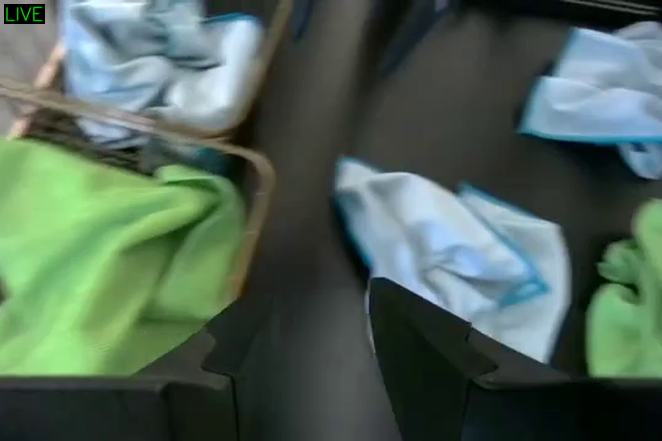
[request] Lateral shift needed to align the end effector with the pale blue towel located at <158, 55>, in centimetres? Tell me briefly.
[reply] I'd say 13.3 cm left.
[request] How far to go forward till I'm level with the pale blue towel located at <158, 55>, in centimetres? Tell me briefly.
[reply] The pale blue towel located at <158, 55> is 30.4 cm ahead.
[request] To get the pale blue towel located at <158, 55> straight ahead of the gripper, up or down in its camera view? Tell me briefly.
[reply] Up from the camera's view.
